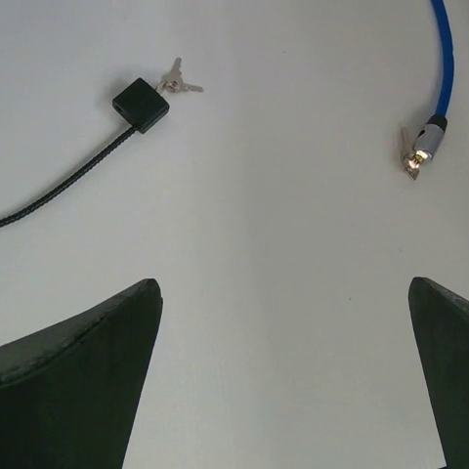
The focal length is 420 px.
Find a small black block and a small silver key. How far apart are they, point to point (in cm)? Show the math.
Small black block: at (140, 103), depth ≈ 34.0 cm
Small silver key: at (171, 83), depth ≈ 36.8 cm
Offset across the image ≈ 3.1 cm
Depth offset = 36.8 - 34.0 = 2.8 cm
Distance = √(offset across the image² + depth offset²) = √(3.1² + 2.8²) = 4.2 cm
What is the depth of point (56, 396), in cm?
8.2
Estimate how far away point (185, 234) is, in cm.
34.6
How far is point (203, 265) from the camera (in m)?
0.346
